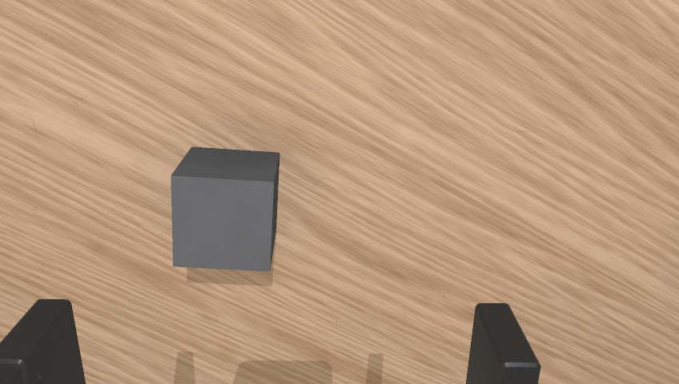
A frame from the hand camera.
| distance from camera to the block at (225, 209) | 24.2 cm |
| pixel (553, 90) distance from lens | 27.3 cm |
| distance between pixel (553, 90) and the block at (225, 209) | 16.3 cm |
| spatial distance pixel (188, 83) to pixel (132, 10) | 3.9 cm |
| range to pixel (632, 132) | 28.2 cm |
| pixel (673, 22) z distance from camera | 26.4 cm |
